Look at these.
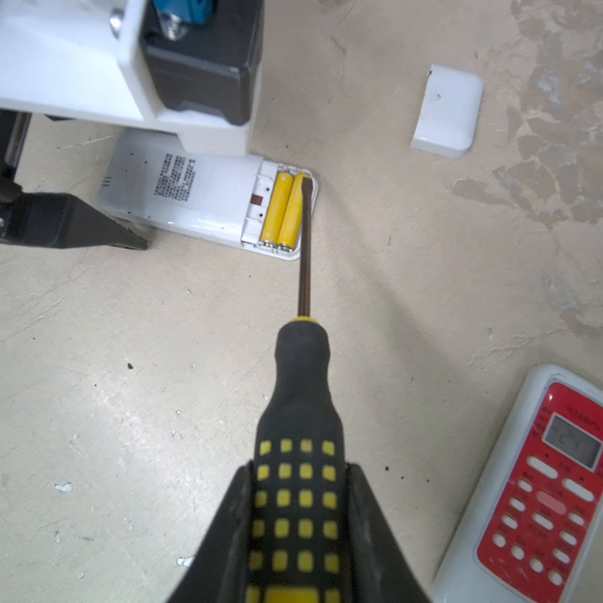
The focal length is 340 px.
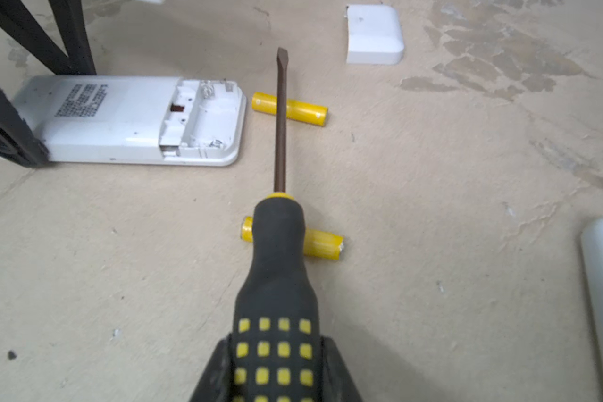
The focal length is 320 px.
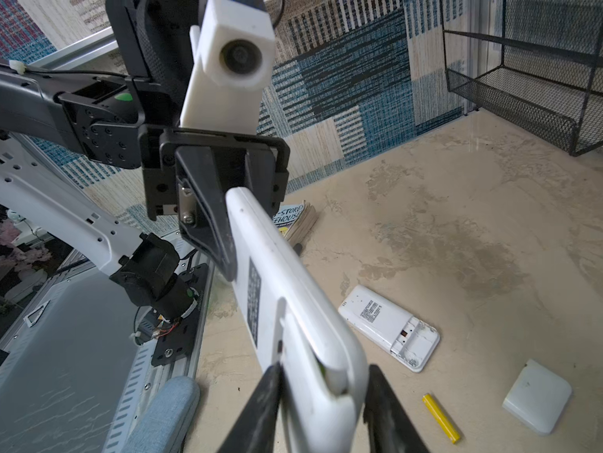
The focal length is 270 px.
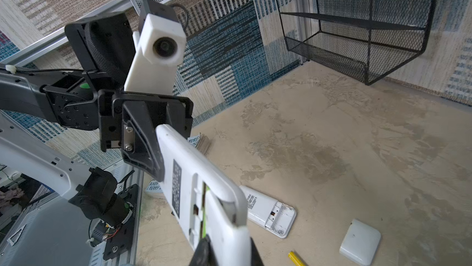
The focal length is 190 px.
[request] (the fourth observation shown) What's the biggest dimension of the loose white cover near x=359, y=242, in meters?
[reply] 0.055
